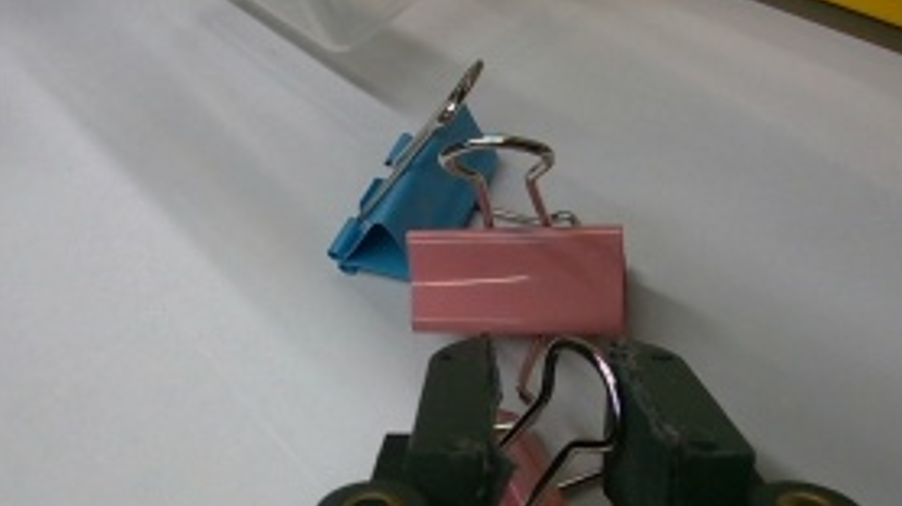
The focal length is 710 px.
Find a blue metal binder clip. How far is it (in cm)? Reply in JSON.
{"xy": [420, 199], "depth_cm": 15.7}
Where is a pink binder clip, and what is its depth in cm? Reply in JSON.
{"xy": [524, 280], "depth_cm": 12.6}
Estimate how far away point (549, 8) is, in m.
0.215
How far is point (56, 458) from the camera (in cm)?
15.8
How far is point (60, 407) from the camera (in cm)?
16.6
